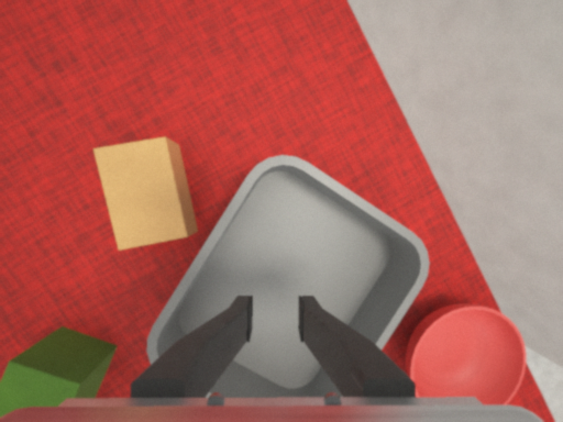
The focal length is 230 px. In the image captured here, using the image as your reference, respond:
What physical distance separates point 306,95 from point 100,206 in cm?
22.8

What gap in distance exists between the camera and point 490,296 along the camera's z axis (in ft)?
0.87

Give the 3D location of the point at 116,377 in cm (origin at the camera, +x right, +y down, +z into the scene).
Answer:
(-16.8, 16.9, 23.7)

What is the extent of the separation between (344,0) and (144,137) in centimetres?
23.7

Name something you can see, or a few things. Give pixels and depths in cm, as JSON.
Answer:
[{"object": "bowl", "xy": [466, 355], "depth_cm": 26.3}, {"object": "bin", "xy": [287, 264], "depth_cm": 24.0}, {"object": "box", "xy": [146, 191], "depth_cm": 19.5}, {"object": "block", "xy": [55, 370], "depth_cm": 18.8}]

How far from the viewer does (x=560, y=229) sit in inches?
18.63

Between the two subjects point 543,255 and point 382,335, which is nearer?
point 382,335

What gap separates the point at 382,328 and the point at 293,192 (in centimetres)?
14.7

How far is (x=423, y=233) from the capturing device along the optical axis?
0.25 metres

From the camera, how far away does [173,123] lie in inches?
8.85

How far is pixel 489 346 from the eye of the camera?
256mm

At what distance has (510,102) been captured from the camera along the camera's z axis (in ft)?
1.43

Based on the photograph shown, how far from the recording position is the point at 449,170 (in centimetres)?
65.5

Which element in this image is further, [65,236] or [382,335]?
[65,236]

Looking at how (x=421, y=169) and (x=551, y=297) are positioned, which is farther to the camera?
(x=551, y=297)

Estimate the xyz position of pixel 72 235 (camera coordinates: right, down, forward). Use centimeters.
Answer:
(-20.1, 2.4, 22.4)

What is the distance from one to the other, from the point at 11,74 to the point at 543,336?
1.19m

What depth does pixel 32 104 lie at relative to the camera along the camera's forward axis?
214mm
